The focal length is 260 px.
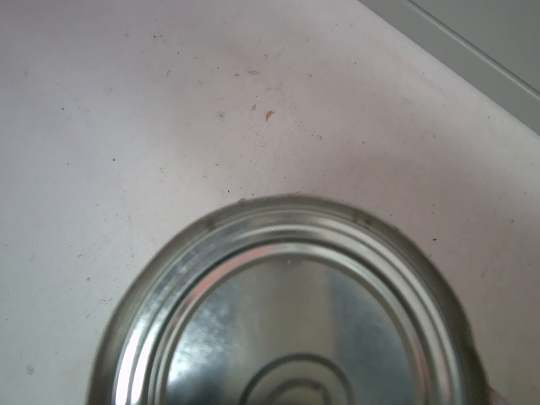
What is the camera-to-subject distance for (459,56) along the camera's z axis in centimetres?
16.7

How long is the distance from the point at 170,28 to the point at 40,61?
0.105 metres

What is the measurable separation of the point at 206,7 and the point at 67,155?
149 mm

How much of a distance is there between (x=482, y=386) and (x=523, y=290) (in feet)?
0.452

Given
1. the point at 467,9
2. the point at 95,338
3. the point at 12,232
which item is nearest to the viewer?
the point at 467,9

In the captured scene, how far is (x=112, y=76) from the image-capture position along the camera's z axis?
0.213 metres

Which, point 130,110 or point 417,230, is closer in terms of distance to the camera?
point 417,230

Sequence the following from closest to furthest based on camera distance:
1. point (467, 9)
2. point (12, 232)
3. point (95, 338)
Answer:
point (467, 9) < point (95, 338) < point (12, 232)

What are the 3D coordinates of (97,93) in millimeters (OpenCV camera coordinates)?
(-129, -77, 212)

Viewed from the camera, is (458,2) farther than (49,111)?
No

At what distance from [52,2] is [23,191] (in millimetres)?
148

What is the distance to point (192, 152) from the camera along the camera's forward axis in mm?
193

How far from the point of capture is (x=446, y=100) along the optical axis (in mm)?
174

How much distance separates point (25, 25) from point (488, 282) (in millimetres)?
387

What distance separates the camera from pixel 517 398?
0.455 feet

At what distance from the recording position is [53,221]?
0.198 metres

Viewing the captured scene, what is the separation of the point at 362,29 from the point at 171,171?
17.2cm

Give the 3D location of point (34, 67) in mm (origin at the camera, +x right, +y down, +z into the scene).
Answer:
(-182, -99, 223)

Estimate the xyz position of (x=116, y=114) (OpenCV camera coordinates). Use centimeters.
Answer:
(-11.3, -6.2, 20.7)

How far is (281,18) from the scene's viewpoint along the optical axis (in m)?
0.202

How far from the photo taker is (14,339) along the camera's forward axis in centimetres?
18.7

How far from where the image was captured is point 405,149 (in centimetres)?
17.2

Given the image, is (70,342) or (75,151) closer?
(70,342)
